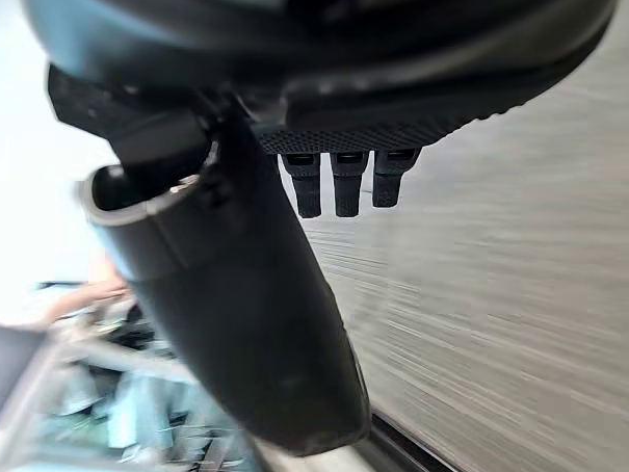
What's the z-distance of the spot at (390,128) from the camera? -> That's 2.5 inches.
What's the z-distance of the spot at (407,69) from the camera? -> That's 1.9 inches.
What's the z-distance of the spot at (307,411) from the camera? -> That's 3.0 inches.
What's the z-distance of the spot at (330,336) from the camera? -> That's 2.8 inches.
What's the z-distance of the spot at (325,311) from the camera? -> That's 2.8 inches.
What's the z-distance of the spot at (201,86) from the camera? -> That's 2.0 inches.
